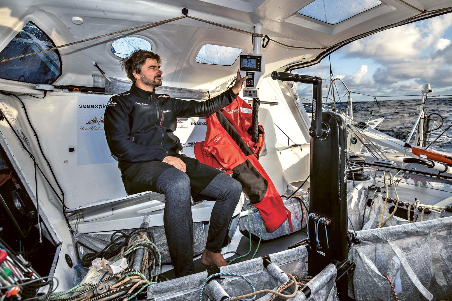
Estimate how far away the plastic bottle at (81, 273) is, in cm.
160.7
